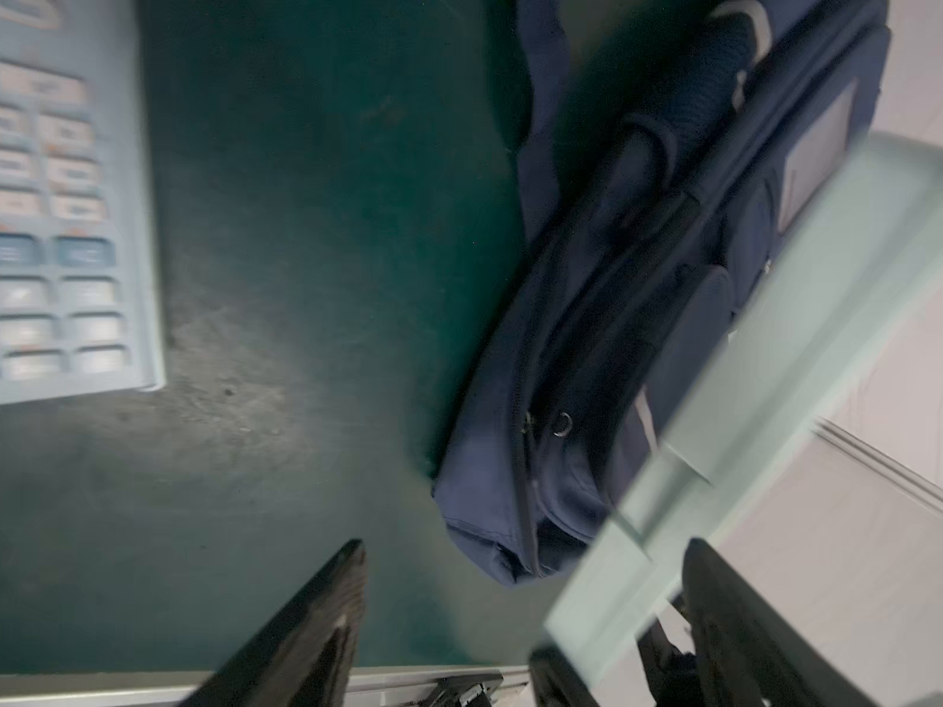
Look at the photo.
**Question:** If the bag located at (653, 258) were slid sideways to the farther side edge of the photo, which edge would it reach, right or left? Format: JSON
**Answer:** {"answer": "left"}

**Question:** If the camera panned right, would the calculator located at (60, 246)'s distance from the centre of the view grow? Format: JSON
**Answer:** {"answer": "yes"}

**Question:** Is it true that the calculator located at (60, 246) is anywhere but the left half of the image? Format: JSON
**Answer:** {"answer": "no"}

